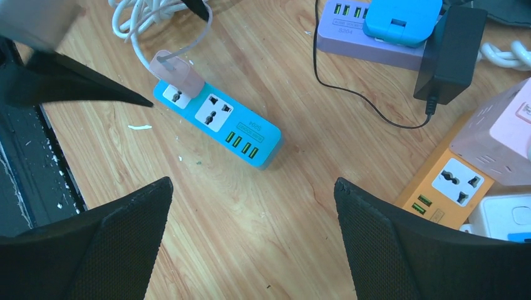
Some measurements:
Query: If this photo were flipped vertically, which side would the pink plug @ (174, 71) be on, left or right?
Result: Left.
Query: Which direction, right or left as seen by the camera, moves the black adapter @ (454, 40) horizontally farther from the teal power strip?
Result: Right.
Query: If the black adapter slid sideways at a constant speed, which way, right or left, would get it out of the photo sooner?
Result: Right.
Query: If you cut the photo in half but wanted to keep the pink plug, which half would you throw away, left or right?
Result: Right.
